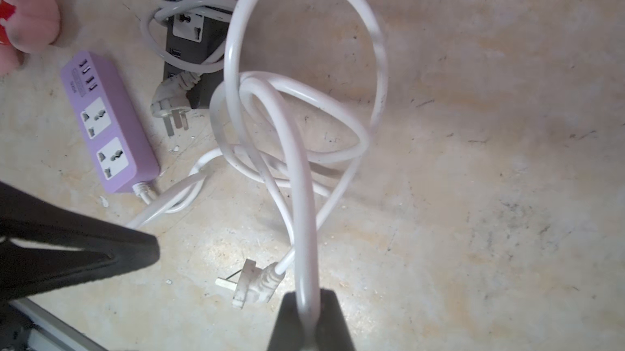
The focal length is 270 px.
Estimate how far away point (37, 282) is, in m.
0.114
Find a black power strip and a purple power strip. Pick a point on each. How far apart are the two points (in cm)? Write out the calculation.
Black power strip: pixel (192, 51), depth ≈ 26.9 cm
Purple power strip: pixel (116, 139), depth ≈ 30.5 cm
Gap in the image plane ≈ 12.7 cm
Depth gap = 30.5 − 26.9 = 3.6 cm
Total distance = √(gap in the image plane² + depth gap²) = √(12.7² + 3.6²) = 13.2 cm
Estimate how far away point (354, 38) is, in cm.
27.4
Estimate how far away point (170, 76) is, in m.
0.283
